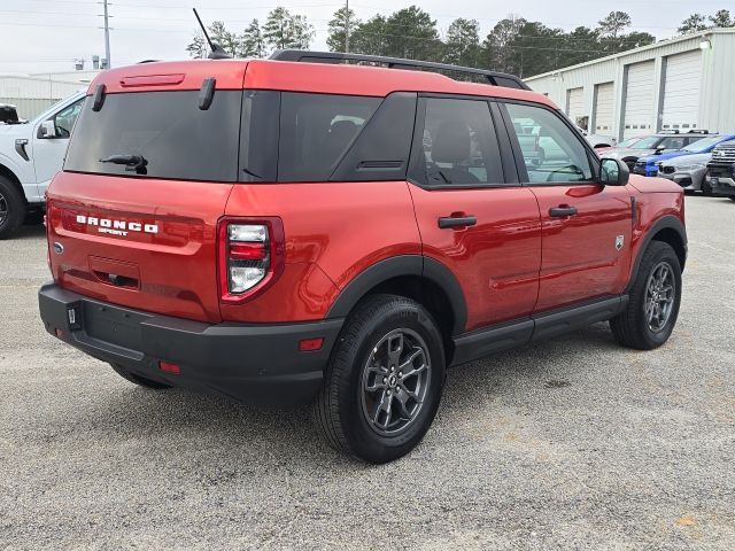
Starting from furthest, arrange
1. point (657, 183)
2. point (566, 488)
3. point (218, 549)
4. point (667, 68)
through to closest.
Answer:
point (667, 68), point (657, 183), point (566, 488), point (218, 549)

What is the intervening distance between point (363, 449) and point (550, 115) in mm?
2474

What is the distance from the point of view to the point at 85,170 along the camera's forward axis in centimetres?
355

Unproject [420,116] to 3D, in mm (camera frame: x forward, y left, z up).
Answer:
(3561, -266, 793)

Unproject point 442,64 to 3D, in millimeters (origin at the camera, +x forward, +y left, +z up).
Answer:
(3975, -418, 1172)

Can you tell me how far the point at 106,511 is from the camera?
2975mm

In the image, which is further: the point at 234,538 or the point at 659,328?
the point at 659,328

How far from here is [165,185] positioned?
10.1 feet

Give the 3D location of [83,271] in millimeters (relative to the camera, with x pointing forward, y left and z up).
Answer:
(3408, 1356, 19)

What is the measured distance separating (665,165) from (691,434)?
15.9 metres

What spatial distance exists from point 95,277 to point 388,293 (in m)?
1.38

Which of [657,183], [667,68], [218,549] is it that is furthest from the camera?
[667,68]

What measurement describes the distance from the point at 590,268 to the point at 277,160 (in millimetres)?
2429

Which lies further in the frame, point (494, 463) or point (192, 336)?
point (494, 463)

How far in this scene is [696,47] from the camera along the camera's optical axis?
2855cm

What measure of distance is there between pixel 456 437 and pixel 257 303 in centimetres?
146

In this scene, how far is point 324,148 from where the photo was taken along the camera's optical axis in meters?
3.13

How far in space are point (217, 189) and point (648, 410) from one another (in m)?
2.79

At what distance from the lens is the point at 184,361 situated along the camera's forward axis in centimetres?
296

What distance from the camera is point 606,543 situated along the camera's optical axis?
2.79 metres

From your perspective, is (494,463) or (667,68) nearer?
(494,463)

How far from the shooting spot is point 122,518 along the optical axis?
2924mm

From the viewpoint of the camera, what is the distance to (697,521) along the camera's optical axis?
295cm
